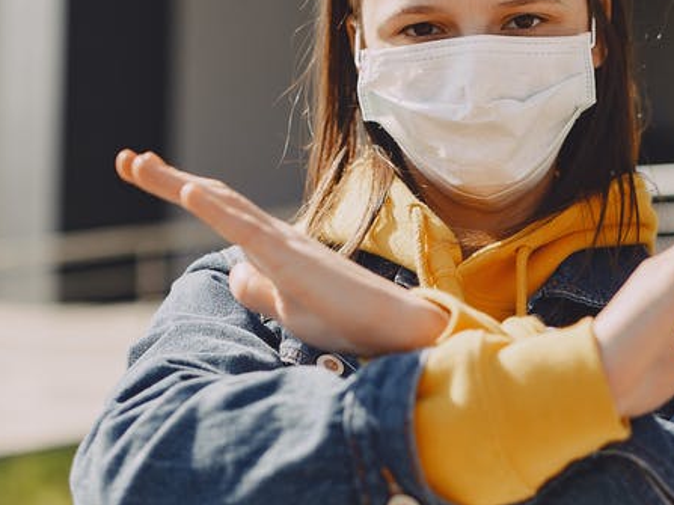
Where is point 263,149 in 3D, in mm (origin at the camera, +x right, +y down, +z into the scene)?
(-882, -1238, 18237)

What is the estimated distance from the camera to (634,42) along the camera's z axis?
5.84ft

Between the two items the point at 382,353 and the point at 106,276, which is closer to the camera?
the point at 382,353

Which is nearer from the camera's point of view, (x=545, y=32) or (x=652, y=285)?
(x=652, y=285)

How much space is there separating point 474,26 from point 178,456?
54 centimetres

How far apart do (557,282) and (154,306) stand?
12923 mm

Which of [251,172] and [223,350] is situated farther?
[251,172]

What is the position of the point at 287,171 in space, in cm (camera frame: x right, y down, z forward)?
(-60, -99, 1840)

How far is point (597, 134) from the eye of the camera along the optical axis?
1657 millimetres

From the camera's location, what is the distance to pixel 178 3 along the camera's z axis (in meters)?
17.4

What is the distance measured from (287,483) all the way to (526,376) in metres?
0.23

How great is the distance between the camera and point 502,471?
3.84 ft

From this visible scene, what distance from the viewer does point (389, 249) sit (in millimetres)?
1514

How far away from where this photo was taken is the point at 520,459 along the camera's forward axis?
116 cm

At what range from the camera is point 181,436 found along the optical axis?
4.29 ft

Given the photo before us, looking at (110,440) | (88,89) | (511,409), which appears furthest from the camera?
(88,89)

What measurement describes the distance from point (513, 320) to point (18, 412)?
8648mm

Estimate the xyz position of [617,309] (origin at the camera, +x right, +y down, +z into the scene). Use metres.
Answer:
(0.23, 0.05, 1.20)

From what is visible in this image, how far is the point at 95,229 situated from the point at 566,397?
15.4m

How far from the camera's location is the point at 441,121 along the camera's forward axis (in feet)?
5.08

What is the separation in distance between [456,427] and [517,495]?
74 mm

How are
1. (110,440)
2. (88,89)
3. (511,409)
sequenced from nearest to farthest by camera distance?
(511,409) < (110,440) < (88,89)

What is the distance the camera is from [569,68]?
1.56 meters
